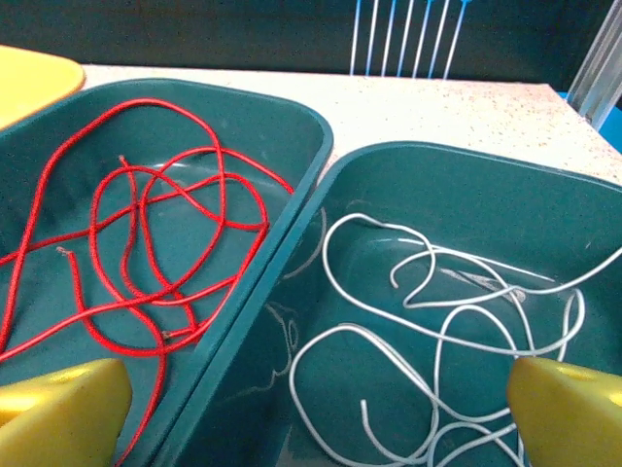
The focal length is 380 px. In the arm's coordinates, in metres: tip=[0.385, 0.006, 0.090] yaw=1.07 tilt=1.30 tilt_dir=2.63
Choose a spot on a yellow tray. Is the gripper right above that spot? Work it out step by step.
Yellow tray: at (35, 78)
Where the gripper would land: below the image
Gap right in the image: about -0.210 m
Gap up in the image: about 0.243 m
Image right, in the arm's axes = (cos(yaw), sin(yaw)) = (cos(1.07), sin(1.07)) = (0.480, 0.877)
Image up, in the arm's axes = (-sin(yaw), cos(yaw)) = (-0.877, 0.480)
Move = gap right * image right + gap up * image up = -0.210 * (0.480, 0.877) + 0.243 * (-0.877, 0.480) = (-0.314, -0.068) m
Goal = tip + move = (0.385, 0.006) + (-0.314, -0.068) = (0.071, -0.062) m
Length of the move = sqrt((-0.314)^2 + (-0.068)^2) = 0.321 m
Lined up (within 0.02 m)? 0.321 >= 0.02, so no
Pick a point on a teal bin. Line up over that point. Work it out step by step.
Teal bin: at (549, 223)
Where the gripper would land: below the image
Gap right in the image: about 0.125 m
Gap up in the image: about 0.107 m
Image right, in the arm's axes = (cos(yaw), sin(yaw)) = (cos(1.07), sin(1.07)) = (0.480, 0.877)
Image up, in the arm's axes = (-sin(yaw), cos(yaw)) = (-0.877, 0.480)
Move = gap right * image right + gap up * image up = 0.125 * (0.480, 0.877) + 0.107 * (-0.877, 0.480) = (-0.034, 0.161) m
Goal = tip + move = (0.385, 0.006) + (-0.034, 0.161) = (0.351, 0.167) m
Length of the move = sqrt((-0.034)^2 + 0.161^2) = 0.165 m
Lined up already (within 0.02 m)? 0.165 >= 0.02, so no
